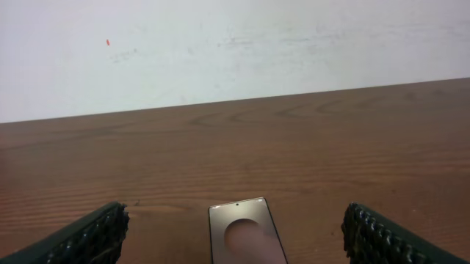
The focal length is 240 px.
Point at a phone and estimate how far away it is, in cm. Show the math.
Location: (245, 241)
Edges: (210, 235), (276, 230)
Apparent span = √((276 - 210)² + (235 - 230)²) = 66 px
Actual span ≈ 7.5 cm
Depth = focal length × actual span / apparent span = 240 × 7.5 / 66 = 27.3 cm
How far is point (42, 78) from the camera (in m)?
0.54
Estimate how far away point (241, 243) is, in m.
0.26
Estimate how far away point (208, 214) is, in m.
0.30
